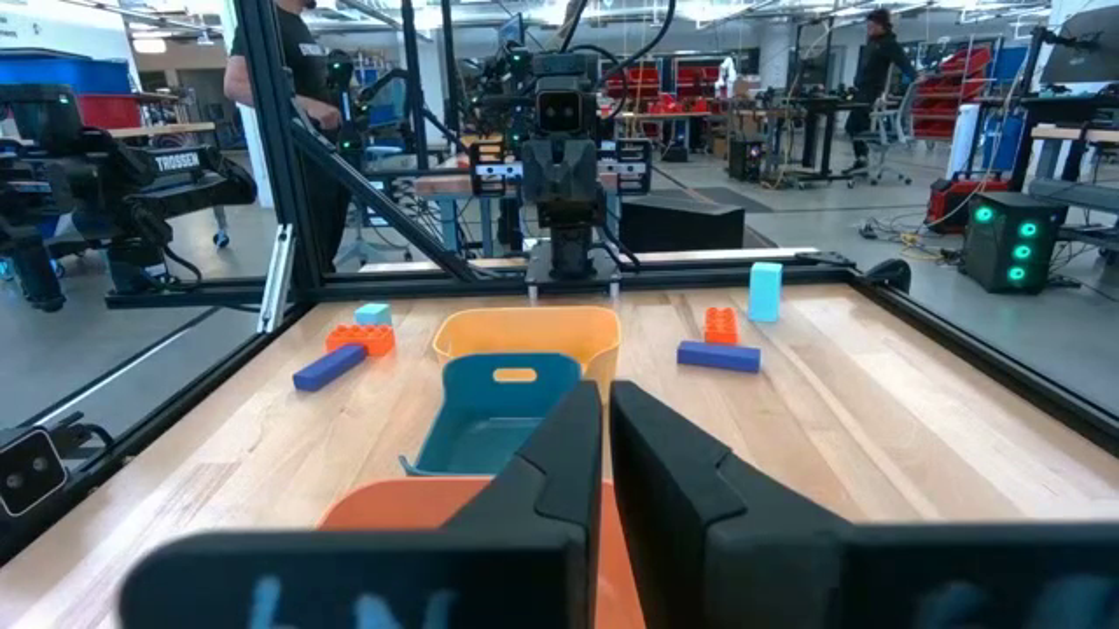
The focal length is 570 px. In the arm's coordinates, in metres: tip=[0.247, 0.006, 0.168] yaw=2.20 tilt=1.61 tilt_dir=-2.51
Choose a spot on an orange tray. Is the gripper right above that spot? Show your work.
Orange tray: at (406, 504)
Going straight down, the gripper lands: below the picture
Offset right in the picture: about -0.095 m
Offset up in the picture: about 0.142 m
Picture right, in the arm's axes = (cos(yaw), sin(yaw)) = (cos(2.20), sin(2.20)) = (-0.589, 0.808)
Picture up, in the arm's axes = (-sin(yaw), cos(yaw)) = (-0.808, -0.589)
Move = offset right * picture right + offset up * picture up = -0.095 * (-0.589, 0.808) + 0.142 * (-0.808, -0.589) = (-0.059, -0.160) m
Target = tip + move = (0.247, 0.006) + (-0.059, -0.160) = (0.188, -0.154) m
Distance to move = sqrt((-0.059)^2 + (-0.160)^2) = 0.171 m
Lined up (within 0.02 m)? 0.171 >= 0.02, so no
